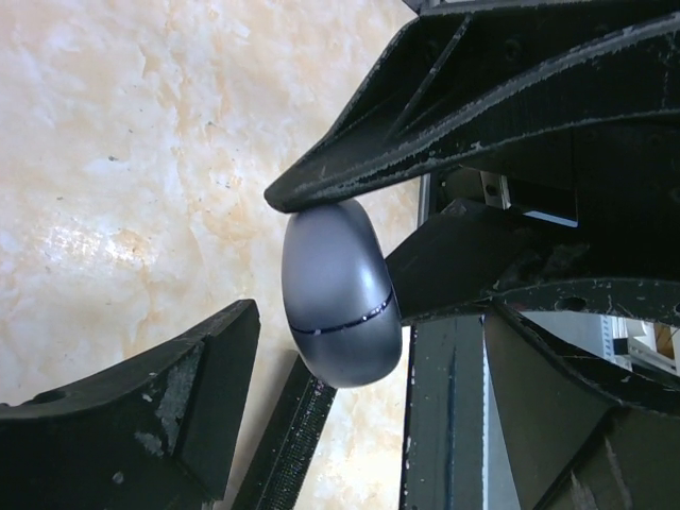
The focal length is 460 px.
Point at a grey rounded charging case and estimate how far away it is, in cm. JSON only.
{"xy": [342, 313], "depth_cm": 11.0}
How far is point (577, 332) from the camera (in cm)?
72.7
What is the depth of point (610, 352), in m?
0.80
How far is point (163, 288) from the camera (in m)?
0.31
